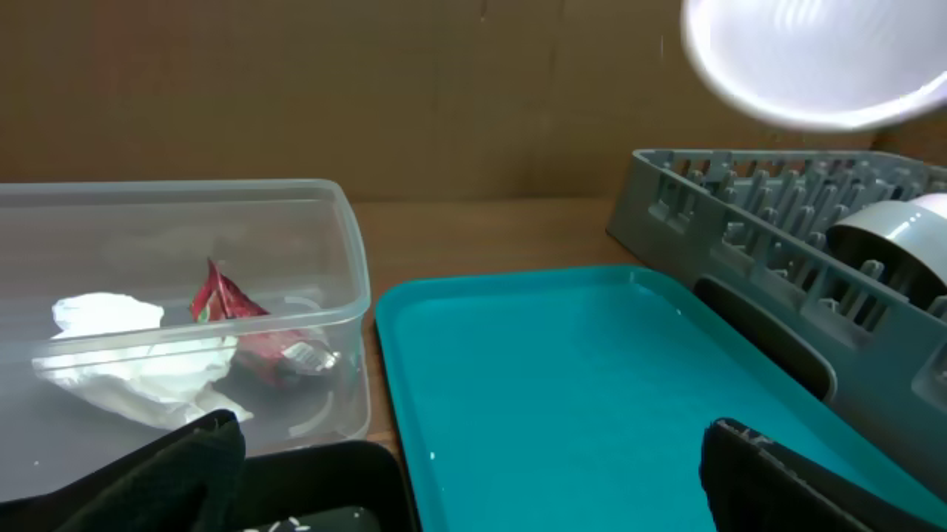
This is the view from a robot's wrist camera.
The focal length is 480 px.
what move, relative to the hand itself, reaches the raised plate at (807,59)
[cm] Use a full sentence.
Relative to the gripper's fingertips, the raised plate at (807,59) is positioned 21.9 cm right, 5.8 cm up and 27.2 cm forward.
Should the end effector go left or right so it's aligned with the rack at (740,222)? Use a full sentence.
To reach the rack at (740,222), the hand has to go right.
How much do the fingers need to go left or right to get in line with the teal tray at (592,386) (cm)? Use a full sentence.
In the left-right direction, the teal tray at (592,386) is displaced from the claw by 8.8 cm right.
50 cm forward along the gripper axis — would that still leave it short of the teal tray at (592,386)?
No
